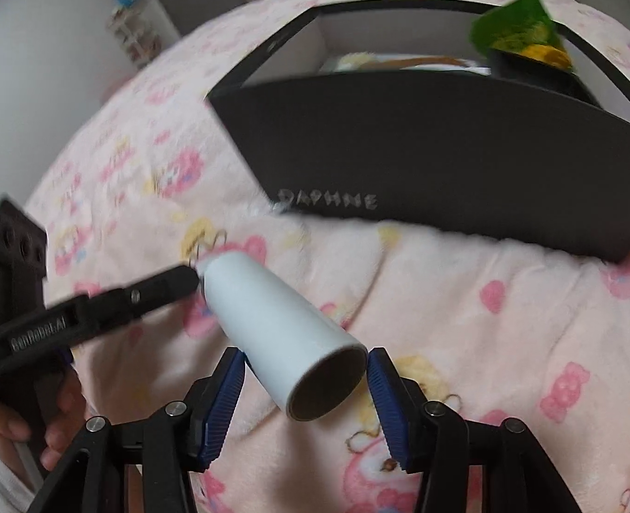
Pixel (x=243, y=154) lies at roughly 17.7 cm from the camera.
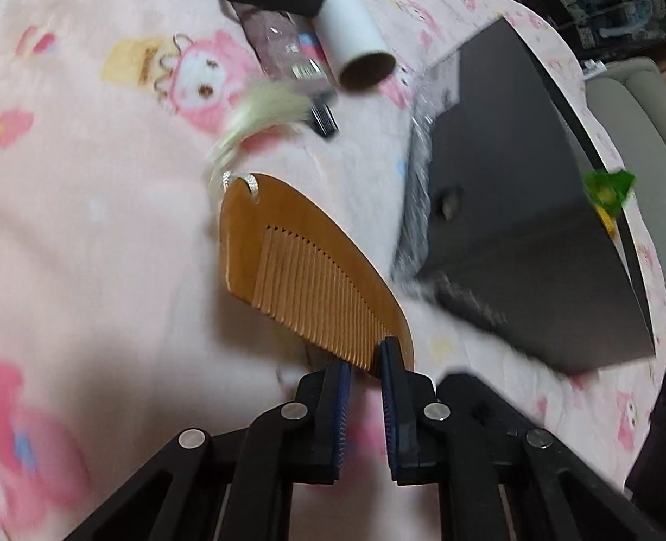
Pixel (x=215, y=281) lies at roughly 11.3 cm from the camera.
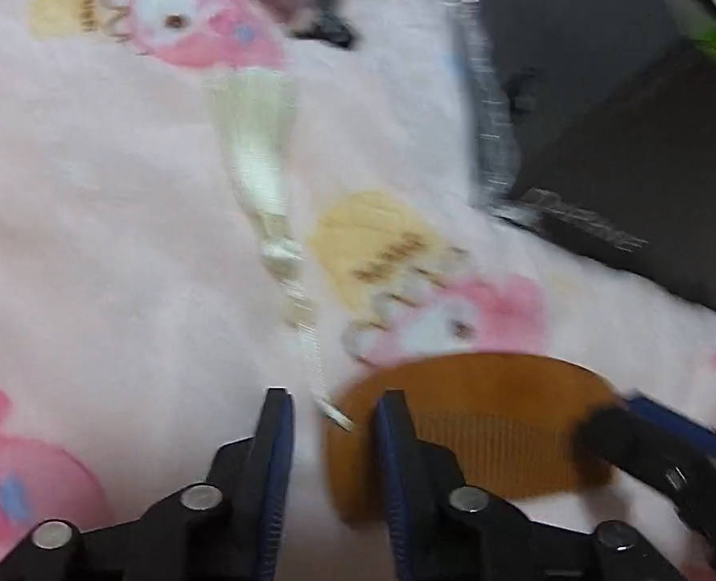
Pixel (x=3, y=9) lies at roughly 12.0 cm from the camera.
